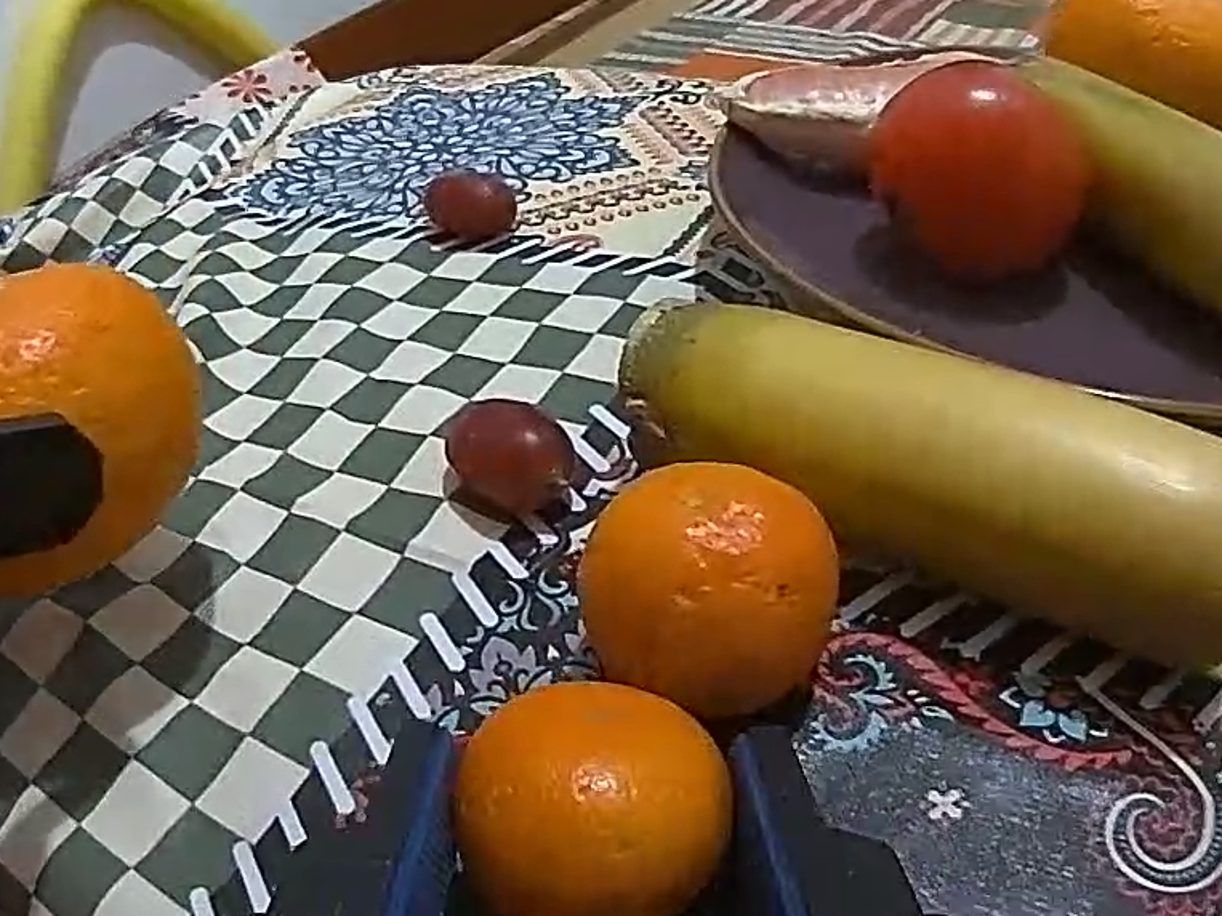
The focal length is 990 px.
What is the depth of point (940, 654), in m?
0.14
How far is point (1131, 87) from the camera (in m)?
0.21
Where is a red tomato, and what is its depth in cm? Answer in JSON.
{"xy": [979, 173], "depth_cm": 17.9}
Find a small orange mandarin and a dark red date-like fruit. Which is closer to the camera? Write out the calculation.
Small orange mandarin: pixel (591, 811), depth ≈ 10.4 cm
Dark red date-like fruit: pixel (510, 444), depth ≈ 17.4 cm
Depths: 10.4 < 17.4
Closer to the camera: small orange mandarin
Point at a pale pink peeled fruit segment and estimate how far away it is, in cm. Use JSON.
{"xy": [820, 101], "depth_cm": 22.9}
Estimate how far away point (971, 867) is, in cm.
11.8
